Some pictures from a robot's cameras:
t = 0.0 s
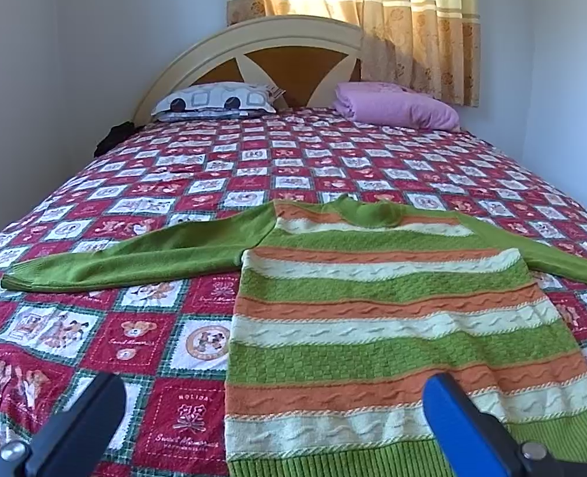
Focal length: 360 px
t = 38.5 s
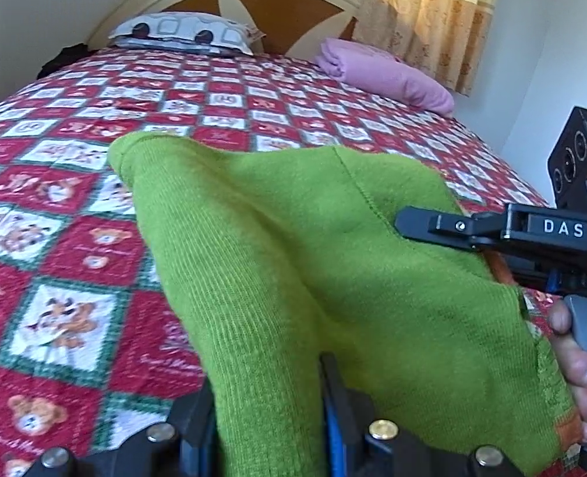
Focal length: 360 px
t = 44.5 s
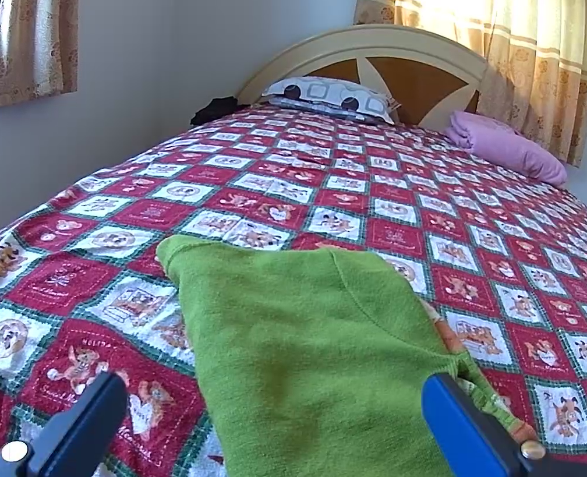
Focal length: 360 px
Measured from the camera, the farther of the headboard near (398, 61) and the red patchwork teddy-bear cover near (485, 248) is the headboard.
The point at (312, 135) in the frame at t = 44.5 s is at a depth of 44.0 inches.
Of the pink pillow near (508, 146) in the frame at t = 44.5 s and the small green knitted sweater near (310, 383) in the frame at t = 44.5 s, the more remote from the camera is the pink pillow.
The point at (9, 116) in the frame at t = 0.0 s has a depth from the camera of 51.0 inches.
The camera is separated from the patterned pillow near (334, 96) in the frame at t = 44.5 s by 60.9 inches.
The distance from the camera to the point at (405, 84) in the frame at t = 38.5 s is 51.6 inches.
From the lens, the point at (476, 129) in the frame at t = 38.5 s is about 80.6 inches away.
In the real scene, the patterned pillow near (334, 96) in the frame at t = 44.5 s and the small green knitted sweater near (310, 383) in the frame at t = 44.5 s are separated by 60.5 inches, point to point.
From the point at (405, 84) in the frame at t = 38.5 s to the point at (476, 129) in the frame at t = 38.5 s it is 41.6 inches.
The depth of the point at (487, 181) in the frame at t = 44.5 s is 39.6 inches.
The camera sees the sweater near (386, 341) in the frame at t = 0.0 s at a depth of 13.7 inches.
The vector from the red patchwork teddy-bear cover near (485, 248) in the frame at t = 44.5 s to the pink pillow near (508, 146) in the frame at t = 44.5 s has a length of 42.3 inches.
